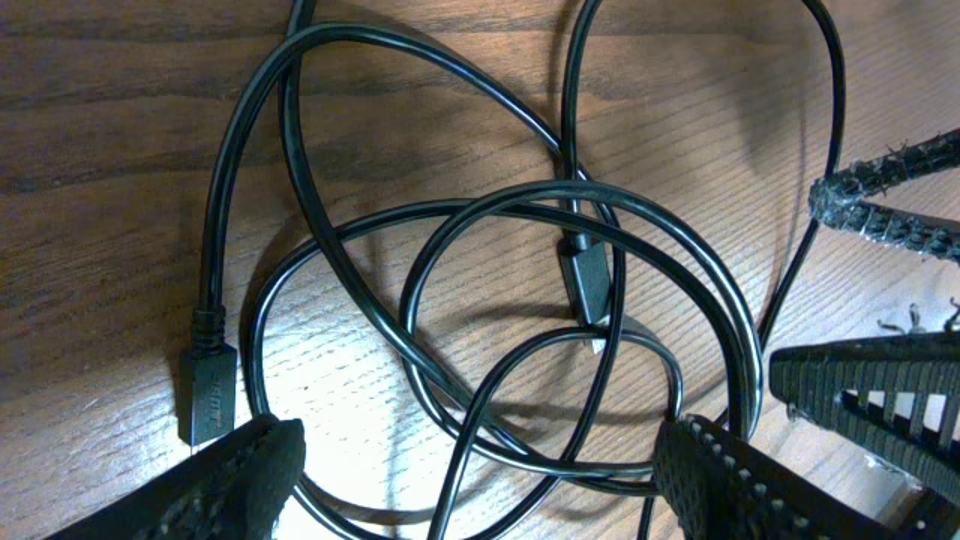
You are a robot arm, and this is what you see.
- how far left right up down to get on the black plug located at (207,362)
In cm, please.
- 6.0 cm left, 0.7 cm up
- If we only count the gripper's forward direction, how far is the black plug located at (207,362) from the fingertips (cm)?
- 1.7 cm
